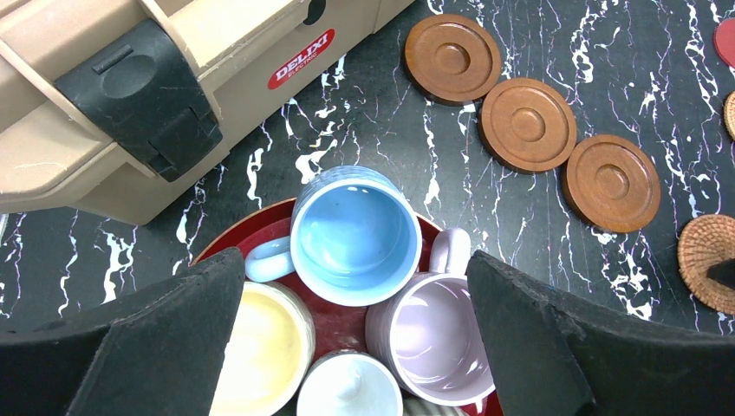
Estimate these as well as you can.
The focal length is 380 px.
I need to center on the red oval label. Shift left or right?
left
How far apart are the fingertips and the tan toolbox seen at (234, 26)? Roughly is fine.
14 centimetres
gripper pushed 7 centimetres where it points... still short of the blue mug? Answer yes or no.
yes
